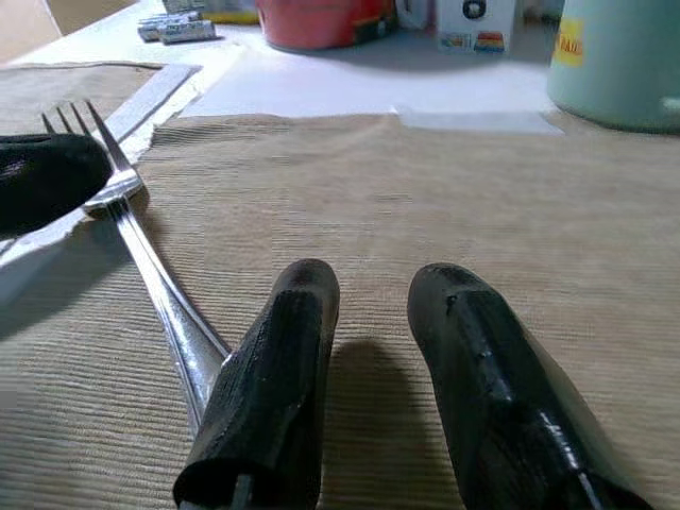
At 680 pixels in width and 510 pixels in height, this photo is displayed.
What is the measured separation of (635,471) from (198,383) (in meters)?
0.098

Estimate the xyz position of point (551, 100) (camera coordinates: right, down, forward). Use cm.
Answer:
(10.7, -7.5, 21.3)

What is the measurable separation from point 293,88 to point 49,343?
197mm

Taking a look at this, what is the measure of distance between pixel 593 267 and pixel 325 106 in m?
0.161

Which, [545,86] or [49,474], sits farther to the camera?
[545,86]

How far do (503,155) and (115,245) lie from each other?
0.157 meters

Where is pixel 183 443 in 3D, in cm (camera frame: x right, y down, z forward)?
(-3.5, 4.4, 9.6)

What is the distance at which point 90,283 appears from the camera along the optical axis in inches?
5.42

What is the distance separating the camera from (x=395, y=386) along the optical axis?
10.2 centimetres

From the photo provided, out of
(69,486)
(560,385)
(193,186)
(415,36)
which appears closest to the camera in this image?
(560,385)

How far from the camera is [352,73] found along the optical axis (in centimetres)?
27.3

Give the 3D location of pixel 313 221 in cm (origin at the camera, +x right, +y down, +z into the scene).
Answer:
(-0.9, -1.0, 15.5)

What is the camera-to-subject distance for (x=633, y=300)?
11.7 cm

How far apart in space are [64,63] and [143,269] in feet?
0.942

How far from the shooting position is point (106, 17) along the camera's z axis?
0.463 m

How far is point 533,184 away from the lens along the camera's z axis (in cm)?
16.2

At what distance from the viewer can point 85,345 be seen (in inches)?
4.66

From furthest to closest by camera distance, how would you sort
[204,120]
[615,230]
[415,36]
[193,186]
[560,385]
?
1. [415,36]
2. [204,120]
3. [193,186]
4. [615,230]
5. [560,385]

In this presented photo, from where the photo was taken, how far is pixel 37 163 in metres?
0.135

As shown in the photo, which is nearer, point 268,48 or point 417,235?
point 417,235

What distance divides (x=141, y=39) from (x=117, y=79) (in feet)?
0.371

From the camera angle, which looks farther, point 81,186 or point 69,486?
point 81,186

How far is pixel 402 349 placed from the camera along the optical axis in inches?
4.32
